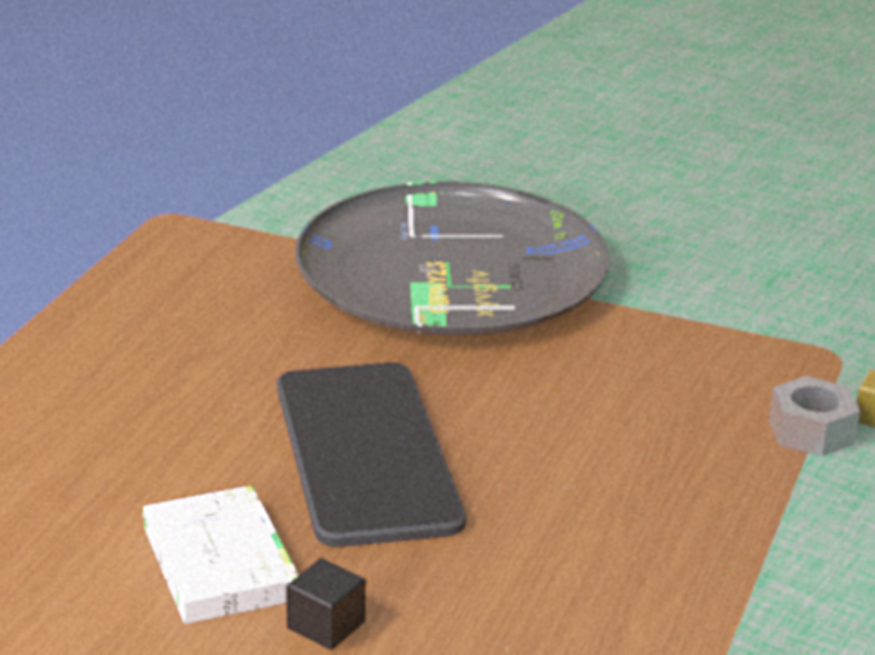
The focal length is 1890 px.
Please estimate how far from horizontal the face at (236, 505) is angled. 0°
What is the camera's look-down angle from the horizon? 30°
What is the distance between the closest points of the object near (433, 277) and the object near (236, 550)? 17 cm
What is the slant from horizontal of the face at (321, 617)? 90°
